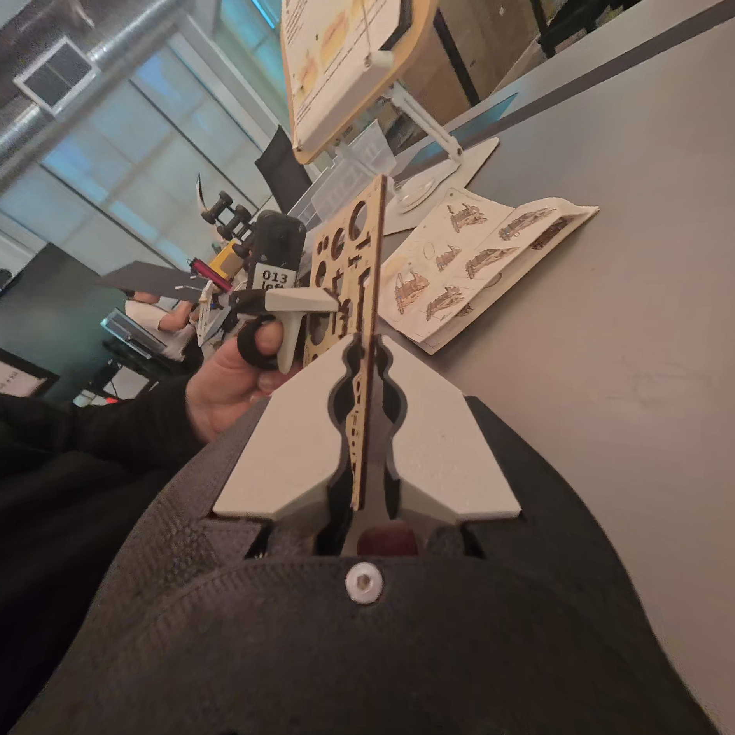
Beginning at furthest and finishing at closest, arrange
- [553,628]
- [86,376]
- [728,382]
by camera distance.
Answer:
[86,376], [728,382], [553,628]

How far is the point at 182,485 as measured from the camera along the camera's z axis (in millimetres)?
69

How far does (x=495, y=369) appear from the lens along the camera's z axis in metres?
0.21

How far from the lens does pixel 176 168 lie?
443.5 centimetres

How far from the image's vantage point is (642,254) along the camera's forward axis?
18.7 cm

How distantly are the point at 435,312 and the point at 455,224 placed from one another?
132mm

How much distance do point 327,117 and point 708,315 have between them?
18.17 inches

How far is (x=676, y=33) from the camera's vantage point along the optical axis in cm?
30.1

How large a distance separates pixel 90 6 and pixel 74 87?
34.78 inches

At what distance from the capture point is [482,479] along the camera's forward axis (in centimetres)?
7.0

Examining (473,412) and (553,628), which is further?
(473,412)

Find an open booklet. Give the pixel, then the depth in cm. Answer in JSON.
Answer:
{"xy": [480, 268], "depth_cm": 26.1}

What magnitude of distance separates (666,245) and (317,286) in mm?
211

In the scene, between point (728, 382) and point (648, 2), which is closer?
point (728, 382)

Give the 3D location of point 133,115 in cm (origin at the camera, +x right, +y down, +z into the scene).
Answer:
(-303.3, -327.2, 409.0)

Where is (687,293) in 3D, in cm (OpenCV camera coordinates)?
(16.2, -3.7, 15.7)

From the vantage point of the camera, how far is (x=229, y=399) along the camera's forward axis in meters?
0.27

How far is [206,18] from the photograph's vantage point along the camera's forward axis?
3.79 m
